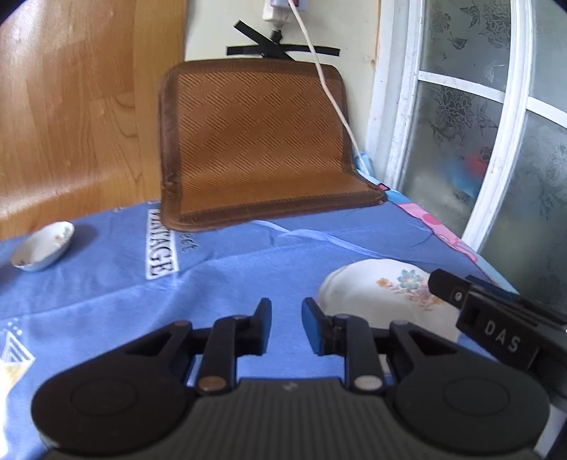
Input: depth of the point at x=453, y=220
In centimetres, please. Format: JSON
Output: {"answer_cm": 46.6}
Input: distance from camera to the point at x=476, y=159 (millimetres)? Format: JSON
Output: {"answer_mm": 382}
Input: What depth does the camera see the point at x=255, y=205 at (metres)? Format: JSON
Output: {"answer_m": 0.358}
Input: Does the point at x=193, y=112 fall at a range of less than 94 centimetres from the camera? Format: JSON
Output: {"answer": true}
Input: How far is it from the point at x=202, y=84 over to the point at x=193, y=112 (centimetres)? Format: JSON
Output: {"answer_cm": 5.0}
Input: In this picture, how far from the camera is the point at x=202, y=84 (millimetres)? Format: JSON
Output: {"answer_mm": 359}
